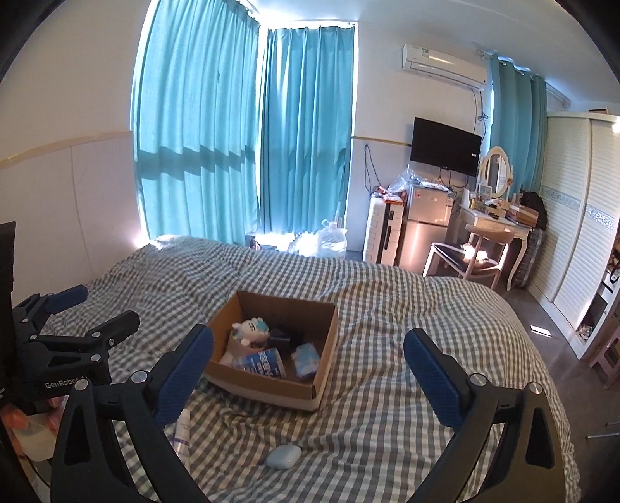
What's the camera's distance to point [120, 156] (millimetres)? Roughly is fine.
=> 699
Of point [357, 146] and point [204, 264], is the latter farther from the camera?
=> no
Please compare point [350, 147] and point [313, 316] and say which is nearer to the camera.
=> point [313, 316]
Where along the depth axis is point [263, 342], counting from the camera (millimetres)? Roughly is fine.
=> 450
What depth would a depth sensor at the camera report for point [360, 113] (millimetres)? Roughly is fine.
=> 1938
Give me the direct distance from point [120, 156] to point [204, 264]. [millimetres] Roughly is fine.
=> 639
